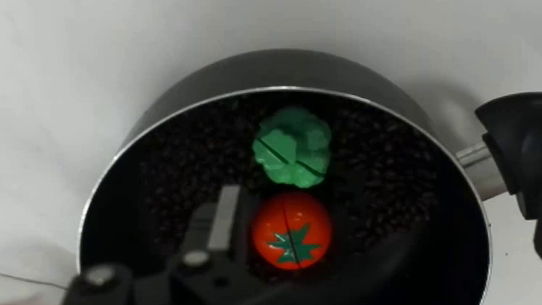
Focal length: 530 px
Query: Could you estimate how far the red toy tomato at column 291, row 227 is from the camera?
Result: Roughly 0.375 m.
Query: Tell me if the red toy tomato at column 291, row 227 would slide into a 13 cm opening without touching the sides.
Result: Yes.
